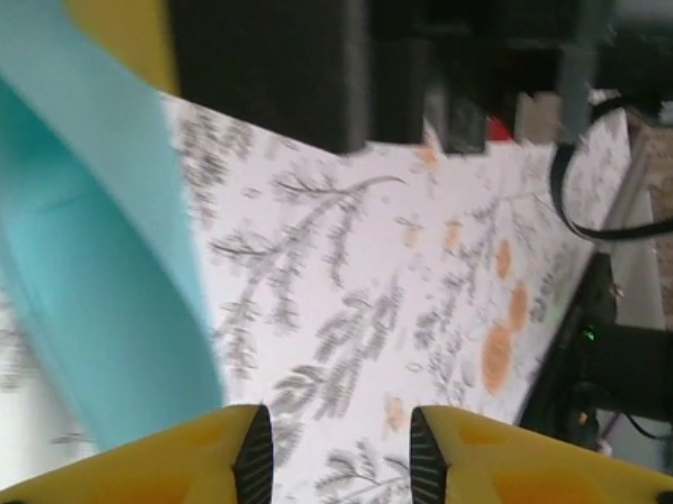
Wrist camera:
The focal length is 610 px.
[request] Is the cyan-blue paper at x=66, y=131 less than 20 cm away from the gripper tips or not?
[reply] yep
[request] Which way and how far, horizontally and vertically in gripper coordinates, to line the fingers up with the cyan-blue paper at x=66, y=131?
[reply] left by 6.3 cm; up by 2.7 cm
